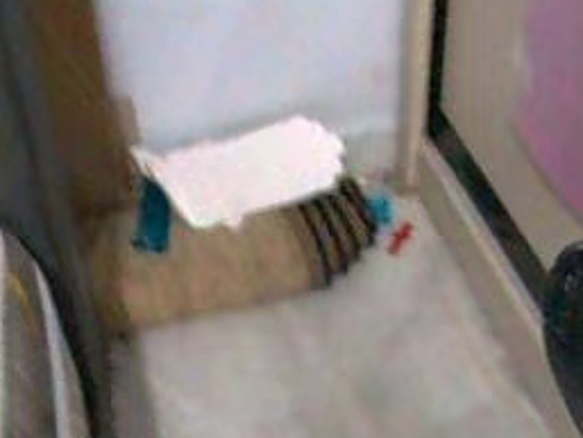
the spot at 377,214 camera range	126.3 cm
proximity winner the spot at 443,332 vs the spot at 23,357	the spot at 23,357
line length the spot at 62,271 to the spot at 443,332	51.7 cm
nearest pick (the spot at 62,271, the spot at 463,148)	the spot at 62,271
the spot at 243,175 z distance from camera	116.9 cm
estimated 3D distance, the spot at 377,214 to the spot at 259,287	22.6 cm
the spot at 259,287 z distance from camera	112.3 cm
